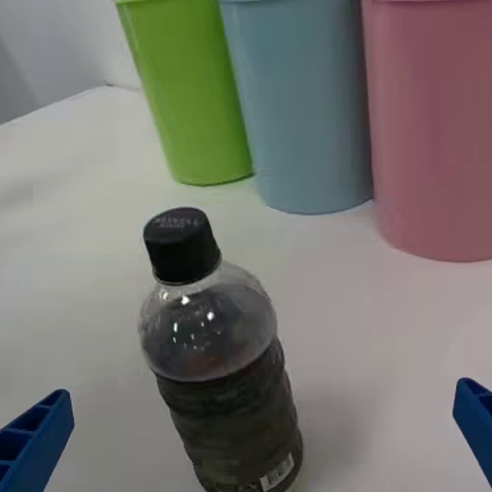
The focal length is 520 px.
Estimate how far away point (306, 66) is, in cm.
46.9
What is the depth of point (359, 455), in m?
0.324
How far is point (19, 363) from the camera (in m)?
0.442
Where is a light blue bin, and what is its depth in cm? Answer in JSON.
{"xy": [295, 53], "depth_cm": 46.2}
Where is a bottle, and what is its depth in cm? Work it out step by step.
Pixel: (213, 344)
Endpoints: (156, 377), (276, 337)
Span in the image = sqrt((276 - 156)**2 + (377 - 337)**2) = 126 px
Real span ~ 6.1 cm
Distance from the camera = focal length * real span / span in the image = 520 * 6.1 / 126 = 25.2 cm
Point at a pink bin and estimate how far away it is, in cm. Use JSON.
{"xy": [463, 82], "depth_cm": 37.0}
